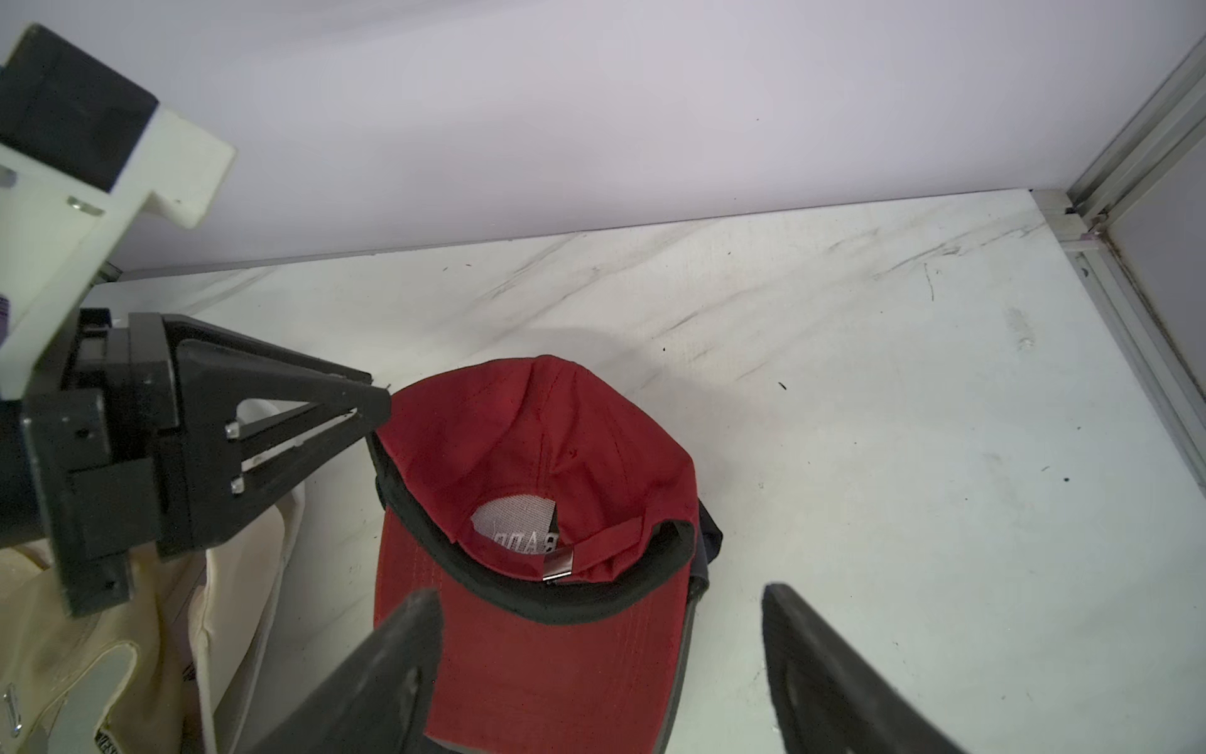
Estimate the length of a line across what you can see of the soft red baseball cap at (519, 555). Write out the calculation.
True size ≈ 17.4 cm
Opposite edges: (379, 560), (695, 551)
Size in pixels = sqrt((695 - 379)^2 + (560 - 551)^2) = 316 px
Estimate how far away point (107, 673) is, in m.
0.20
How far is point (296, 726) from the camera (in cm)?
6.0
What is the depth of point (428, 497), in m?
0.24
